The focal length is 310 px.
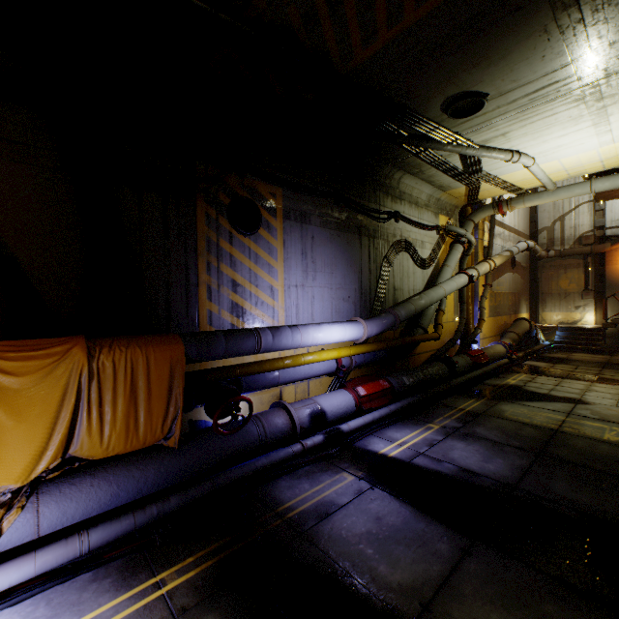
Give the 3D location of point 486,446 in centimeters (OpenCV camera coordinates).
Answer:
(346, 268, 607)

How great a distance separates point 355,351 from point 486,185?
8.86 meters

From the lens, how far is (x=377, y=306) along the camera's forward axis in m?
9.77

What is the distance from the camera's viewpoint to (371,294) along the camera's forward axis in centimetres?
970

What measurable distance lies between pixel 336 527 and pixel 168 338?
342 centimetres

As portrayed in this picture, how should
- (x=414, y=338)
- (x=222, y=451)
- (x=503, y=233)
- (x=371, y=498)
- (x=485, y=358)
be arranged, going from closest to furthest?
(x=371, y=498), (x=222, y=451), (x=414, y=338), (x=485, y=358), (x=503, y=233)

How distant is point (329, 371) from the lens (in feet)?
24.4

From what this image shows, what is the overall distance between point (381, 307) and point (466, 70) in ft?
20.2

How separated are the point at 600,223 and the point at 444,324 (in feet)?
48.7

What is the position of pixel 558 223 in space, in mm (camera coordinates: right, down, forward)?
(16697, -5739, 20750)

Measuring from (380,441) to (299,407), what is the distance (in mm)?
1817

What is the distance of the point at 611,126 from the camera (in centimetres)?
773

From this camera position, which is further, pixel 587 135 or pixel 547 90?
pixel 587 135

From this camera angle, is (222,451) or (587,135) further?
(587,135)

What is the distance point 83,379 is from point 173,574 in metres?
2.41

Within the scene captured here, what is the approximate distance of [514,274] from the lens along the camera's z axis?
770 inches

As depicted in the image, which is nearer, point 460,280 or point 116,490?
point 116,490

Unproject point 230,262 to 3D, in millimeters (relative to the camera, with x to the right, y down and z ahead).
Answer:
(-1648, -980, 6469)

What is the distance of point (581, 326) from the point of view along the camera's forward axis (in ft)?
61.7

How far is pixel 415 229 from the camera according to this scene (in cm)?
1147

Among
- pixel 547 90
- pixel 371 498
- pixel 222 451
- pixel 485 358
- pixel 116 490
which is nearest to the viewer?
pixel 116 490

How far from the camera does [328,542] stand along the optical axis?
3.70 m

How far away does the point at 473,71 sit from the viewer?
19.0ft
